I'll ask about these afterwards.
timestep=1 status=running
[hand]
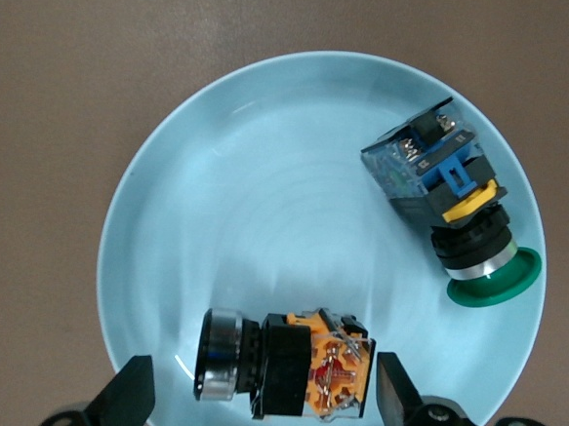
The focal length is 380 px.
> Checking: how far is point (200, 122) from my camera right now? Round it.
~15 cm
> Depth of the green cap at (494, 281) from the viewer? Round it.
~15 cm
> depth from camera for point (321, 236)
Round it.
~17 cm
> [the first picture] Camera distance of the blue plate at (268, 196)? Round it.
~17 cm
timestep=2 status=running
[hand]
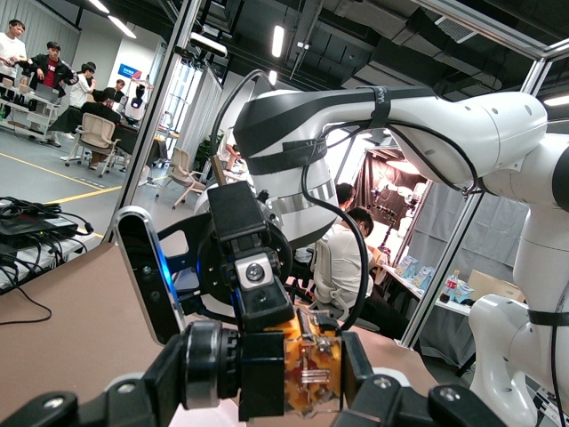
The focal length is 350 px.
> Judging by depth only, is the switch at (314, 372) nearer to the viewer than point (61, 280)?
Yes
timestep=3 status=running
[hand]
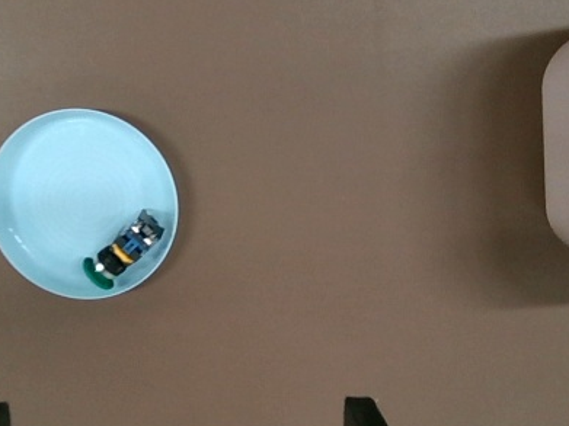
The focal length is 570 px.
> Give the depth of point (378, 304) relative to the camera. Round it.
~57 cm
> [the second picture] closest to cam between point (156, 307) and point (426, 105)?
Point (156, 307)
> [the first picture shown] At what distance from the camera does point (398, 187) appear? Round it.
~15 cm
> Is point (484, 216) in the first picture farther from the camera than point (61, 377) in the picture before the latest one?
No
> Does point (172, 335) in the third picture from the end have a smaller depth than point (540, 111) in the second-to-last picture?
Yes
